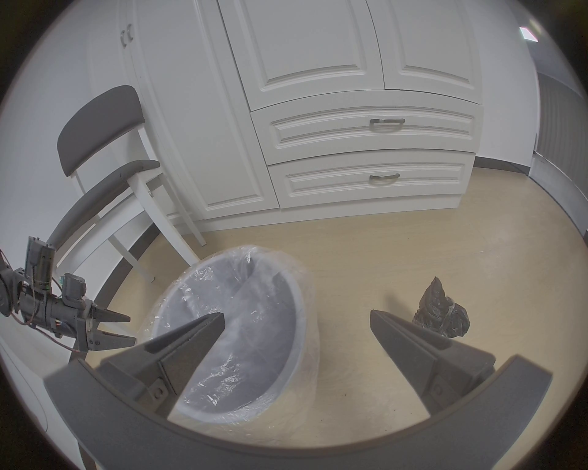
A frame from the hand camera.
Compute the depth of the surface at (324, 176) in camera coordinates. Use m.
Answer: about 0.525 meters
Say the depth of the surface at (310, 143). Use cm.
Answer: about 45.0 centimeters
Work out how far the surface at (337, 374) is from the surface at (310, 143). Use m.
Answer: about 0.609 meters
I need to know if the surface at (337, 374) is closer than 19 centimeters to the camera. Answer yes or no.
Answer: no
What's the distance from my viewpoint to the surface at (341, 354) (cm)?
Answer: about 29.3 centimeters
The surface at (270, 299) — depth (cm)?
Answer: about 19.7 centimeters
